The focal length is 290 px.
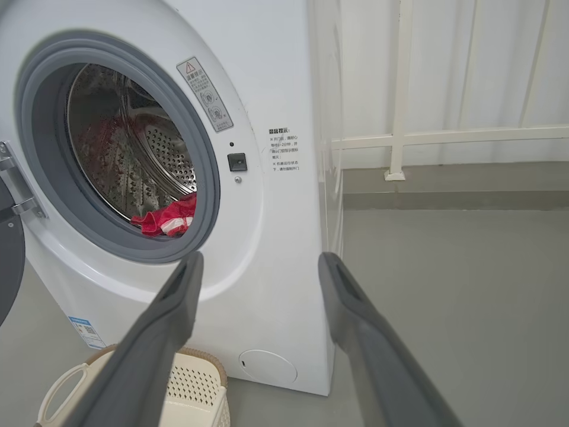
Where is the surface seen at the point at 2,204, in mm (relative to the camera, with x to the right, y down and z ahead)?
(-441, -14, 394)

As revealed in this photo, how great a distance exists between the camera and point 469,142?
38.05 inches

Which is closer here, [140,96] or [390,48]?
[140,96]

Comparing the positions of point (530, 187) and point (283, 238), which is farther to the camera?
point (530, 187)

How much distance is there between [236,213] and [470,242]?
0.749 m

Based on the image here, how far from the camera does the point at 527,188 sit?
0.930 metres

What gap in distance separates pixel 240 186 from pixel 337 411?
427 millimetres

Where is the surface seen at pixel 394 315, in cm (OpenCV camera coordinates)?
(23.7, 22.2, 66.1)

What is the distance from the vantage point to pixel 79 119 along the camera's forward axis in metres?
0.482

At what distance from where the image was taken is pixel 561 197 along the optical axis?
912 mm

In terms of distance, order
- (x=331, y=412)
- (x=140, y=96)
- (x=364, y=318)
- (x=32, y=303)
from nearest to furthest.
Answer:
(x=364, y=318) → (x=331, y=412) → (x=140, y=96) → (x=32, y=303)

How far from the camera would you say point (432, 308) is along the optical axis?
668 mm

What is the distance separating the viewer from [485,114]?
3.076ft

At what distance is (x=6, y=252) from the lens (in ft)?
1.326

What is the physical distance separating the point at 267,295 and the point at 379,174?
831 millimetres

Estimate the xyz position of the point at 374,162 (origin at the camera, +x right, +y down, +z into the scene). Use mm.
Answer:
(323, -186, 1096)

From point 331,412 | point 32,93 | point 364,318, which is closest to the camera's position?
point 364,318

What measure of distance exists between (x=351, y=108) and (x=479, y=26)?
15.19 inches

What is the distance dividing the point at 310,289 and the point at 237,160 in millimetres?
186

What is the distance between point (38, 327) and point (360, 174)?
3.744ft

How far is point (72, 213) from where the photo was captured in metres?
0.434

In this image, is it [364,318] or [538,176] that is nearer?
[364,318]

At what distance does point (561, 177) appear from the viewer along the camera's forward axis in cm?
95.9
